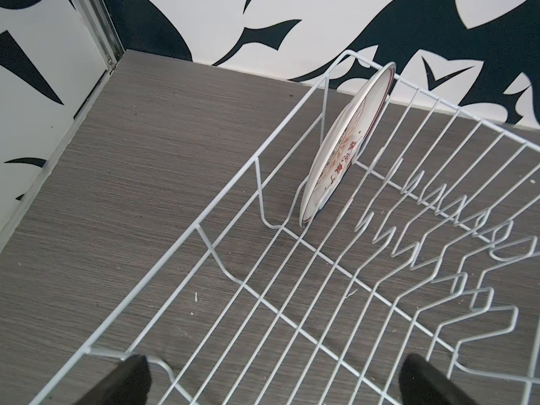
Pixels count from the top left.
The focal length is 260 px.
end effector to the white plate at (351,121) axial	6.4 in
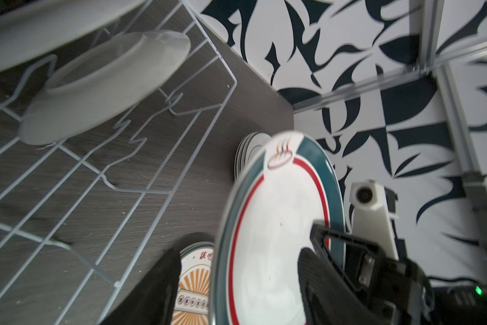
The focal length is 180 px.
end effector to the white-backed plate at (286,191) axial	2.5 in
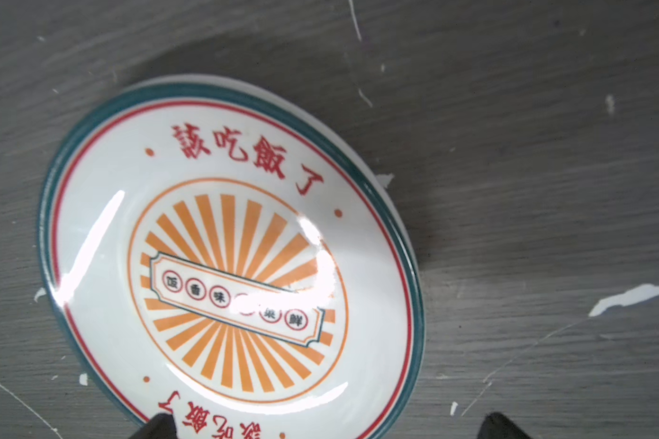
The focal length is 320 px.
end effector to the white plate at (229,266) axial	2.3 in
